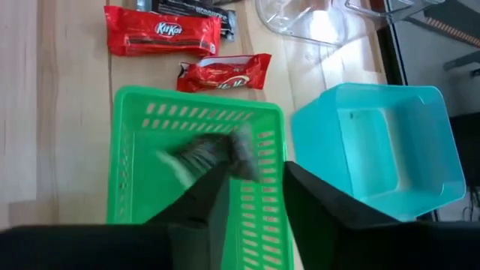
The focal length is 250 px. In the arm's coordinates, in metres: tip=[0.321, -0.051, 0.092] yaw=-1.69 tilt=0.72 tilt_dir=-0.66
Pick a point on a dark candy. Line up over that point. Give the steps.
Dark candy: at (214, 153)
Where the gripper would land: (200, 183)
Error right in the picture ≈ 0.005 m
Error up in the picture ≈ 0.023 m
Picture right, in the arm's axes = (cos(yaw), sin(yaw)) = (cos(-1.69), sin(-1.69)) = (-0.119, -0.993)
Picture up, in the arm's axes = (-sin(yaw), cos(yaw)) = (0.993, -0.119)
Move = error right * picture right + error up * picture up = 0.005 * (-0.119, -0.993) + 0.023 * (0.993, -0.119) = (0.022, -0.008) m
Target = tip + move = (0.321, -0.051) + (0.022, -0.008) = (0.343, -0.059) m
Length of the move = sqrt(0.022^2 + (-0.008)^2) = 0.023 m
Lined up before the move (within 0.02 m)? 0.023 >= 0.02, so no
